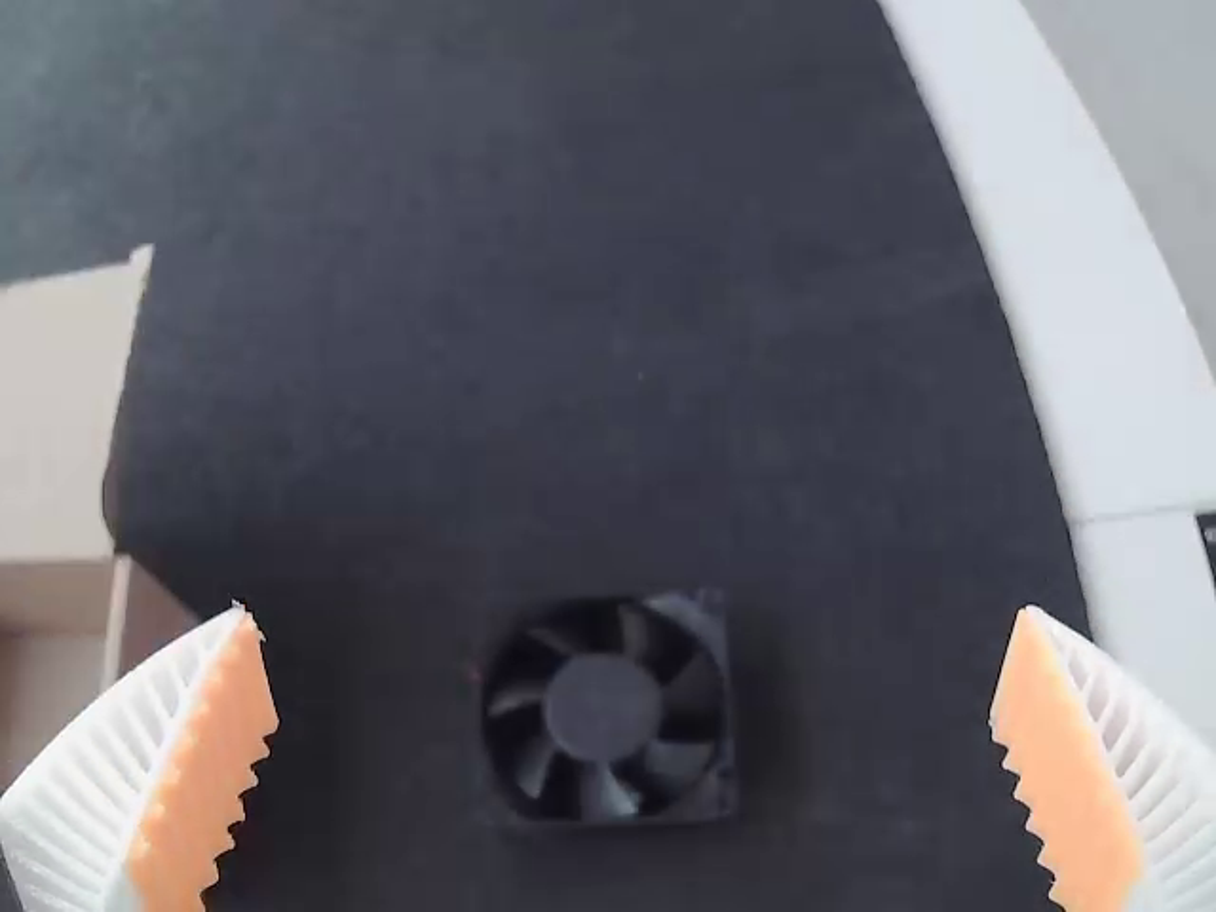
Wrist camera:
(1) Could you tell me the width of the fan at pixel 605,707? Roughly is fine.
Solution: 9 cm
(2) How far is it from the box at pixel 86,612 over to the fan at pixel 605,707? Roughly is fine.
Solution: 22 cm
